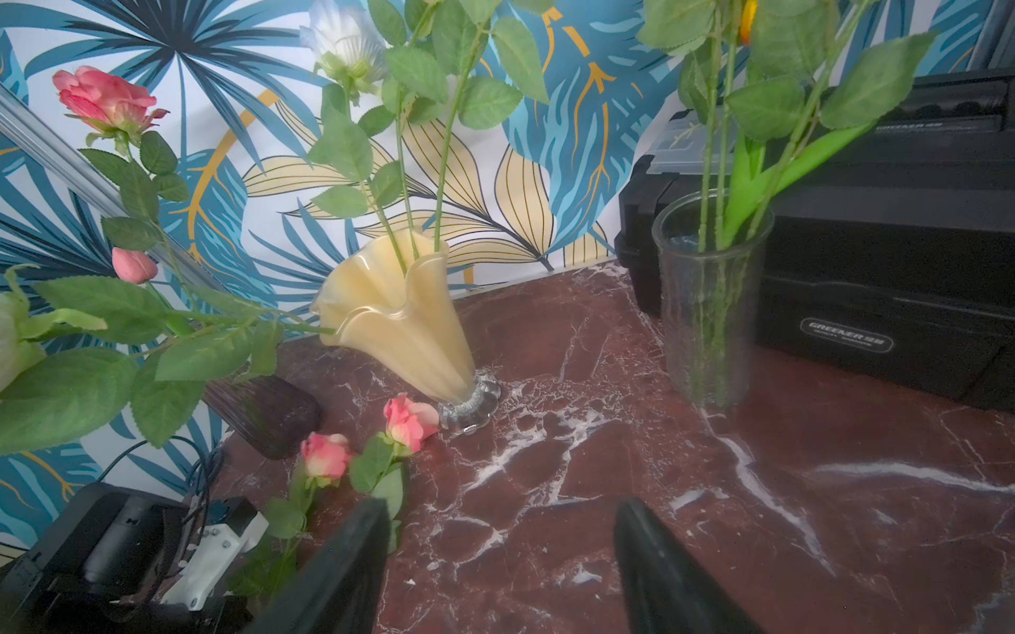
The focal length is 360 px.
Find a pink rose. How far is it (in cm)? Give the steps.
Location: (414, 419)
Endpoints: (386, 404), (430, 435)
Apparent size = √((430 − 386)² + (435 − 404)²) = 54 px
Real size ≈ 6.7 cm
Distance from the camera = focal length × real size / apparent size = 360 × 6.7 / 54 = 44.7 cm
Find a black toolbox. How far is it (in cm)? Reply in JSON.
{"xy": [889, 278], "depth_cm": 26.5}
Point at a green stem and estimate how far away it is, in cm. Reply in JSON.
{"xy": [477, 38], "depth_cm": 22.7}
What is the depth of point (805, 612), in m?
0.259
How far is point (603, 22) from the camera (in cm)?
41.8
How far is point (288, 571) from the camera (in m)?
0.410
